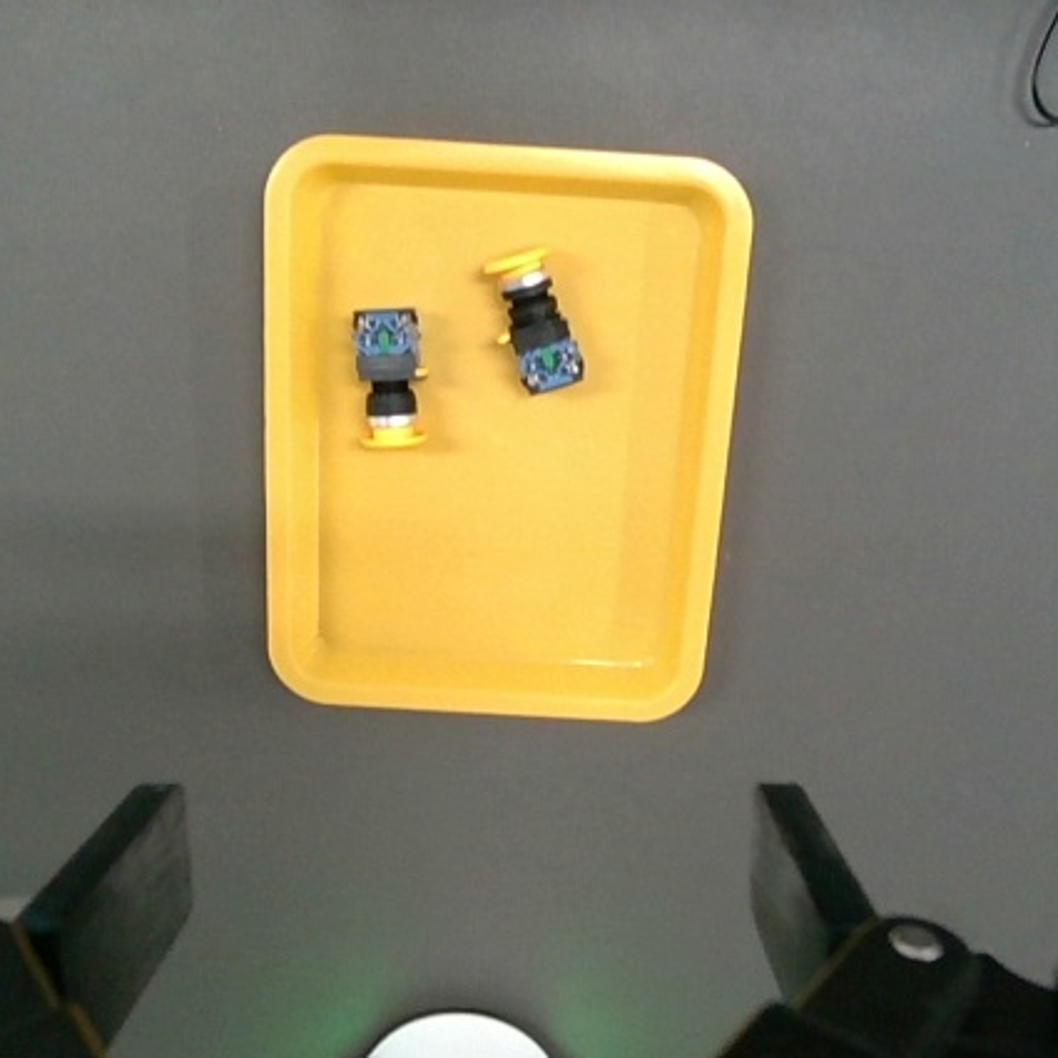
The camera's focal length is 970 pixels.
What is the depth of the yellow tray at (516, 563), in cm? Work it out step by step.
Physical size ≈ 33.4 cm
Edge pixels: (480, 709), (512, 148)
Apparent size = √((512 − 480)² + (709 − 148)²) = 562 px
Depth = focal length × physical size / apparent size = 970 × 33.4 / 562 = 57.6 cm
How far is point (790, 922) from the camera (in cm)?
12.7
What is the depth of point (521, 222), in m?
0.550
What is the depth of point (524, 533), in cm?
59.7
